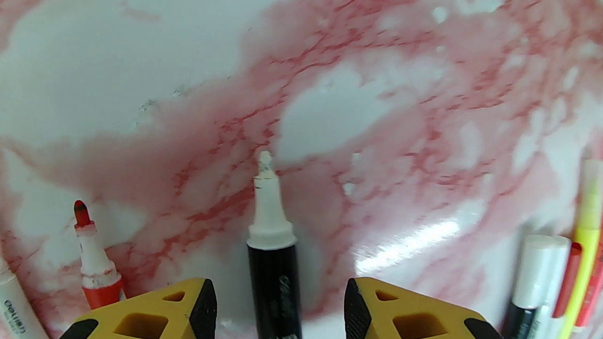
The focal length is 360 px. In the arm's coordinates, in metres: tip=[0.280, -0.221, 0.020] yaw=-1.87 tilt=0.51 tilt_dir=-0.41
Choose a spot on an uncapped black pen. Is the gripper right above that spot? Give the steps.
Uncapped black pen: pixel (273, 263)
Where the gripper would land: (259, 278)
Gap right in the picture: about 0.004 m
Gap up in the picture: about 0.004 m
Picture right, in the arm's axes = (cos(yaw), sin(yaw)) = (cos(-1.87), sin(-1.87)) = (-0.295, -0.956)
Picture up, in the arm's axes = (-sin(yaw), cos(yaw)) = (0.956, -0.295)
Move = gap right * picture right + gap up * picture up = 0.004 * (-0.295, -0.956) + 0.004 * (0.956, -0.295) = (0.003, -0.005) m
Target = tip + move = (0.280, -0.221) + (0.003, -0.005) = (0.283, -0.226) m
Length of the move = sqrt(0.003^2 + (-0.005)^2) = 0.006 m
Lined up (within 0.02 m)? 0.006 < 0.02, so yes
